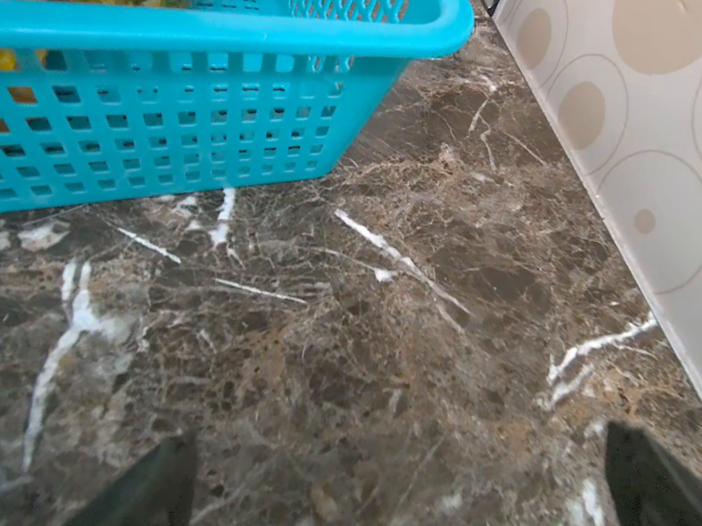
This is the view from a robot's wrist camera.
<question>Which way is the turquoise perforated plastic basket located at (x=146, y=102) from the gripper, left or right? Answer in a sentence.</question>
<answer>To reach the turquoise perforated plastic basket located at (x=146, y=102), the hand has to go left.</answer>
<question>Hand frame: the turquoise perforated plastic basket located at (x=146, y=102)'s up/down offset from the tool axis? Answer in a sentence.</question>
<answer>In end-effector coordinates, the vertical delta from the gripper's pointing axis to the turquoise perforated plastic basket located at (x=146, y=102) is 5.4 cm up.</answer>
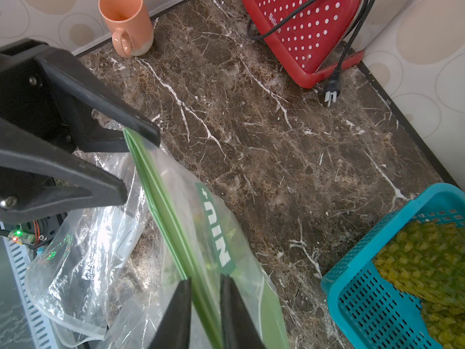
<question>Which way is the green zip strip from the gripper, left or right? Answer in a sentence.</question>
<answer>To reach the green zip strip, the hand has to go left.</answer>
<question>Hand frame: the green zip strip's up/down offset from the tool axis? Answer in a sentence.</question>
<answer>In end-effector coordinates, the vertical delta from the gripper's pointing axis to the green zip strip is 2.6 cm up.</answer>
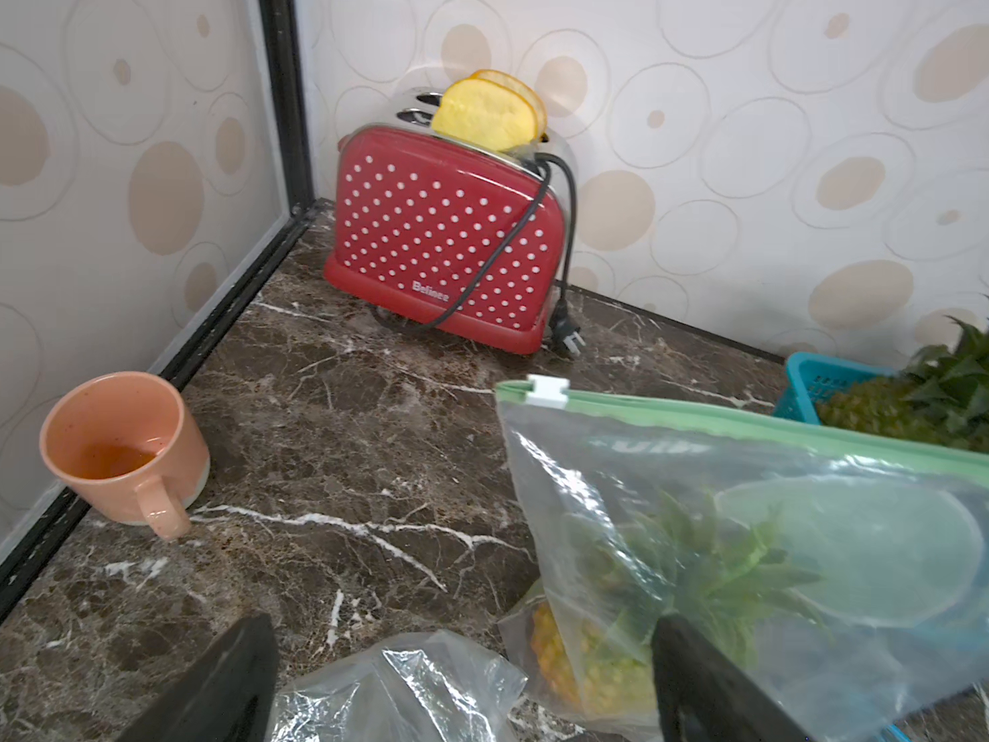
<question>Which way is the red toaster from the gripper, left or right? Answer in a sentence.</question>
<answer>To reach the red toaster, the hand has to go left.</answer>
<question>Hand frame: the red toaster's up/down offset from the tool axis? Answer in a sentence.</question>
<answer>In end-effector coordinates, the vertical delta from the gripper's pointing axis to the red toaster is 4.3 cm up.</answer>
